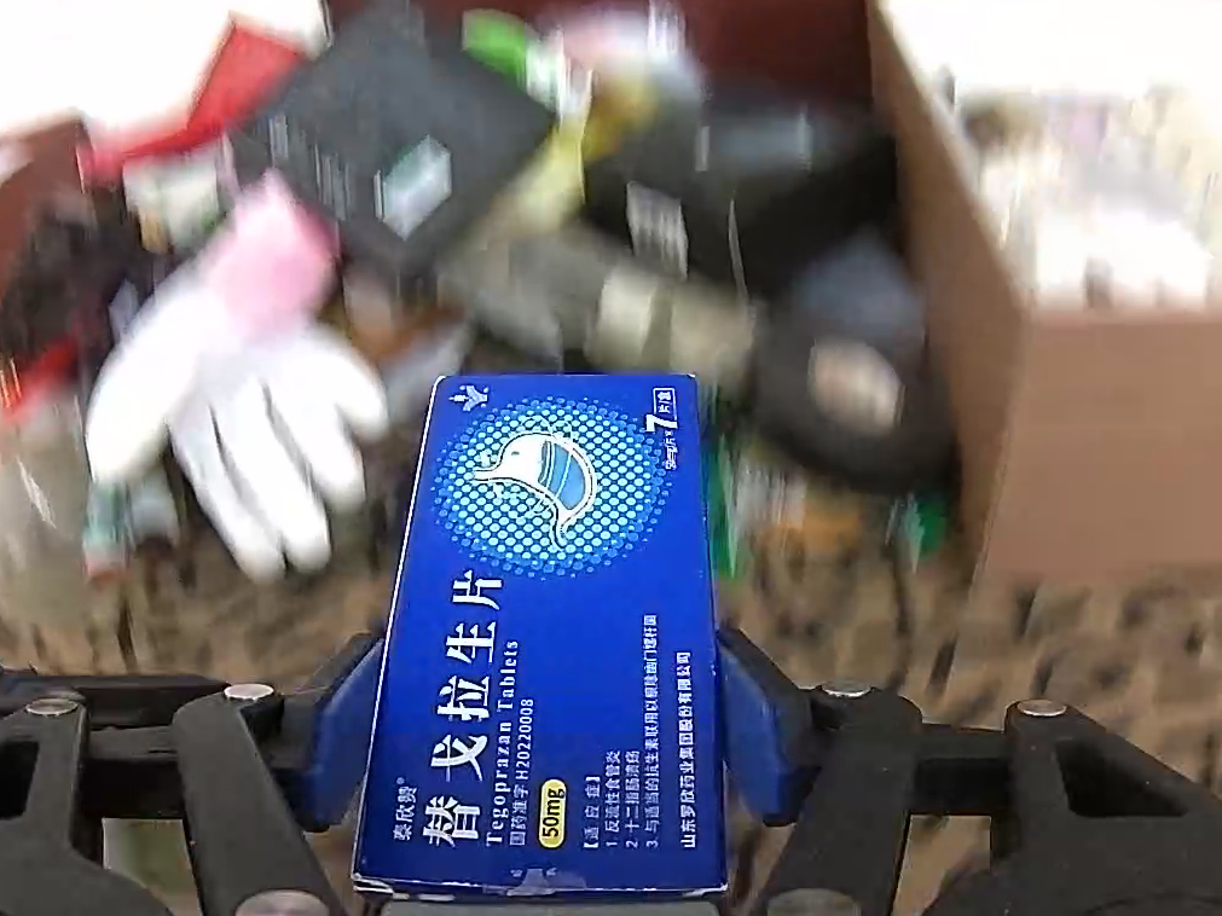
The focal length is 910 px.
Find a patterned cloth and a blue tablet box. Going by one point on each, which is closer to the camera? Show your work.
Patterned cloth: at (1192, 679), depth ≈ 21.9 cm
Blue tablet box: at (545, 619), depth ≈ 13.7 cm
Compare the depths: 13.7 < 21.9
Closer to the camera: blue tablet box
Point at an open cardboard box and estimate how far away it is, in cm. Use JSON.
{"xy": [1168, 425], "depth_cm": 21.0}
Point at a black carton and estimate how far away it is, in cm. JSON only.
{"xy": [394, 148], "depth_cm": 34.6}
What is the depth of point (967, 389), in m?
0.27
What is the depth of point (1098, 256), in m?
0.29
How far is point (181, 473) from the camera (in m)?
0.36
